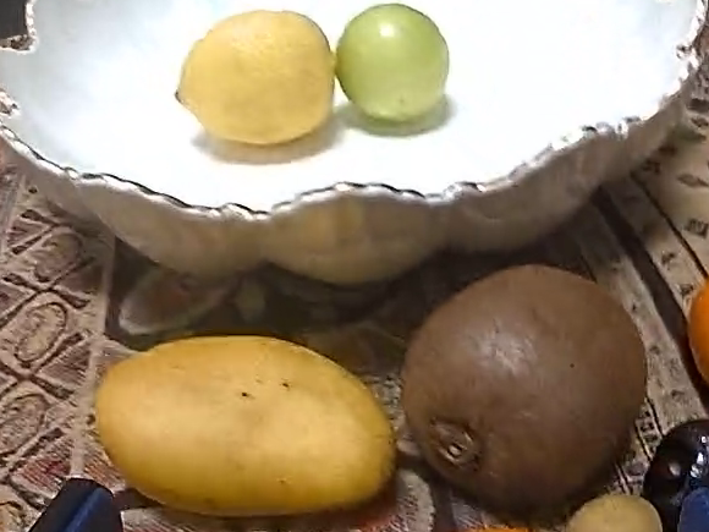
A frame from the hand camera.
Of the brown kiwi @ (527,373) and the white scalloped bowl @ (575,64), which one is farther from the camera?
The white scalloped bowl.

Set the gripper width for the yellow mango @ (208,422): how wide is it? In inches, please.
The yellow mango @ (208,422): about 1.8 in.

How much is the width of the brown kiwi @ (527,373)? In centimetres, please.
Just about 5.5 cm.

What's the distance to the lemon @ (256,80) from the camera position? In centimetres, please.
26.8 cm from the camera.

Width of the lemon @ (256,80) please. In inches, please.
Probably around 2.3 in.

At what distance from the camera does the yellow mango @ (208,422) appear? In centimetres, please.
That's 17.0 cm.

